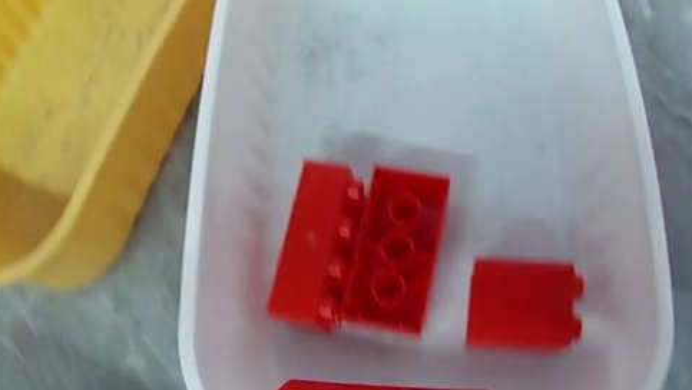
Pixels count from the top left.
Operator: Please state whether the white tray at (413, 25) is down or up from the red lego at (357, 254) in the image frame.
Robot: up
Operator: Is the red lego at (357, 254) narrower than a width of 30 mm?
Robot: no
